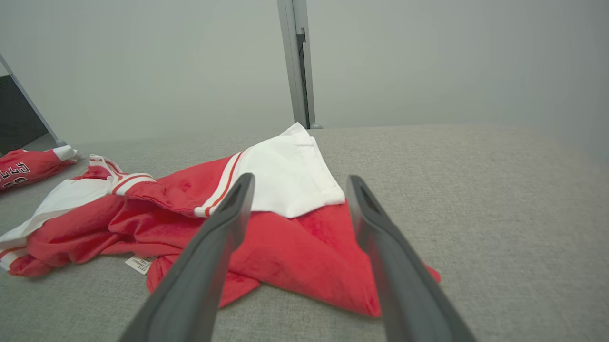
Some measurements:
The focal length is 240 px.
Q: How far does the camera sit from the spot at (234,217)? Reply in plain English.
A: Estimated at 8.0 cm.
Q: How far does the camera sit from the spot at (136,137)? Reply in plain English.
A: Estimated at 81.7 cm.
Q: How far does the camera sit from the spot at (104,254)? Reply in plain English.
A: Estimated at 20.7 cm.
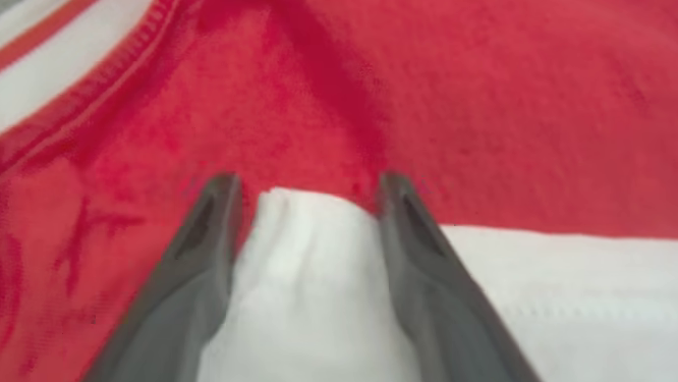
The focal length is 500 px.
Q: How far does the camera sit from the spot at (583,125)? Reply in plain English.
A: Estimated at 10.4 cm.
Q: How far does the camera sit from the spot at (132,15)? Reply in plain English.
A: Estimated at 11.1 cm.
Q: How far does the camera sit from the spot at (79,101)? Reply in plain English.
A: Estimated at 10.1 cm.
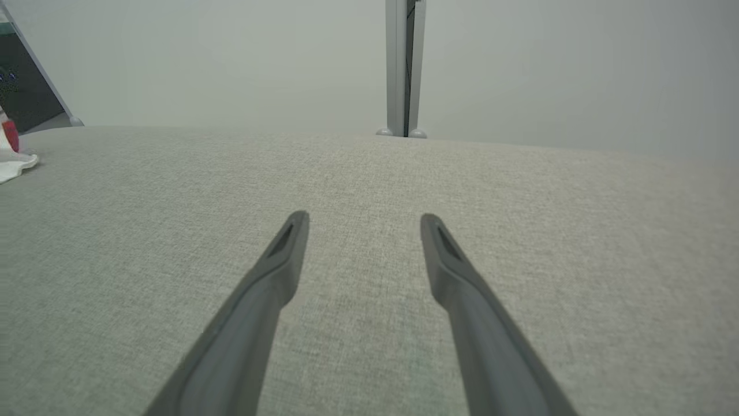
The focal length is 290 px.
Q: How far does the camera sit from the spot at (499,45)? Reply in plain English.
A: Estimated at 46.1 cm.
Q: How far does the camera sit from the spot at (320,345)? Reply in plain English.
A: Estimated at 12.3 cm.
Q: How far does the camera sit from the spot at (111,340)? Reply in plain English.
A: Estimated at 12.8 cm.
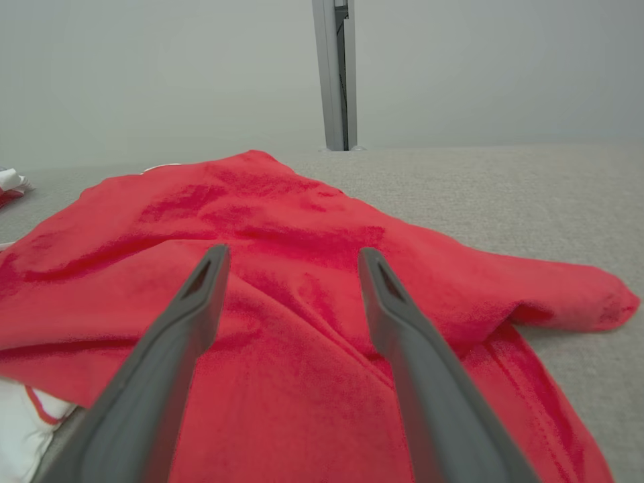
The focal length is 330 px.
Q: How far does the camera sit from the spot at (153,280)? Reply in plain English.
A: Estimated at 18.2 cm.
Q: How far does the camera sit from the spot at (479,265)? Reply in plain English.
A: Estimated at 16.1 cm.
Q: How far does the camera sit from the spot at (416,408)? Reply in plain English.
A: Estimated at 6.5 cm.
